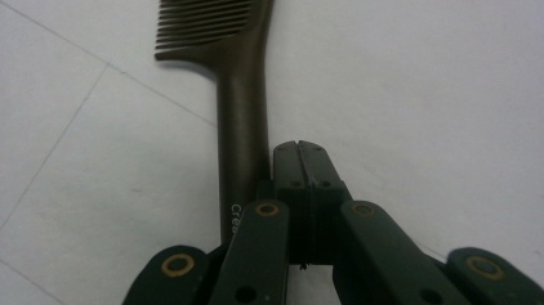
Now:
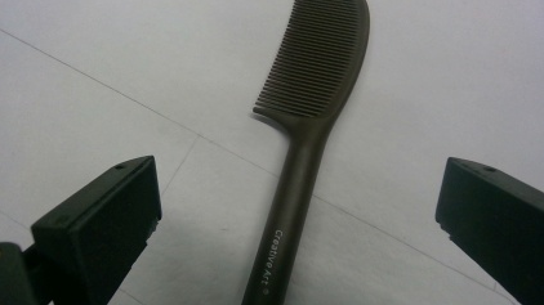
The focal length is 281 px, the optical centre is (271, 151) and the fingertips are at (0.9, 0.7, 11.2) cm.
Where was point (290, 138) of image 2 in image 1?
[214, 75]
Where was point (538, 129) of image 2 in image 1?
out of view
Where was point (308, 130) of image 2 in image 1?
[233, 55]
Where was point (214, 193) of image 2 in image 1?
[124, 143]
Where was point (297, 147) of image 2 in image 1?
[226, 81]
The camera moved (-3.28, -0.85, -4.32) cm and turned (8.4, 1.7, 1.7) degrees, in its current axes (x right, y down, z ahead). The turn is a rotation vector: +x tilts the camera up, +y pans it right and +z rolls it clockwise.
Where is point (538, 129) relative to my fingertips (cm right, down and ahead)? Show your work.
Match in image 1: out of view, so can't triangulate
Estimated depth ≈ 16.1 cm
Right of the camera = (x - centre x) × depth / focal length = (538 - 271) × 16.1 / 281 = 15.3 cm
Down from the camera = (y - centre y) × depth / focal length = (129 - 151) × 16.1 / 281 = -1.3 cm
Offset = (right, down, depth) - fingertips = (15.3, -1.3, 16.1) - (0.9, 0.7, 11.2) = (14.4, -2.0, 4.9) cm
Between the fingers? no
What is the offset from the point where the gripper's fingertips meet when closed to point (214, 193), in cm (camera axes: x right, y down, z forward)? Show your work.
Match in image 1: (124, 143)
Lens distortion: small
With the camera's turn undone = (124, 143) rotated by (-8.4, -1.7, -1.7) degrees = (112, 189)
Parallax in x = 112 - 214 = -102 px
Pixels from centre = 112 - 271 = -159 px
Depth = (focal length × move right - pixels from centre × move ahead) / parallax = (281 × (-3.28) - (-159) × (-4.32)) / (-102) = (-921.68 - 686.88) / (-102) = -1608.56 / (-102) = 15.8 cm
Right of the camera = (x - centre x) × depth / focal length = (214 - 271) × 15.8 / 281 = -3.2 cm
Down from the camera = (y - centre y) × depth / focal length = (193 - 151) × 15.8 / 281 = 2.4 cm
Offset = (right, down, depth) - fingertips = (-3.2, 2.4, 15.8) - (0.9, 0.7, 11.2) = (-4.1, 1.7, 4.6) cm
Between the fingers? no
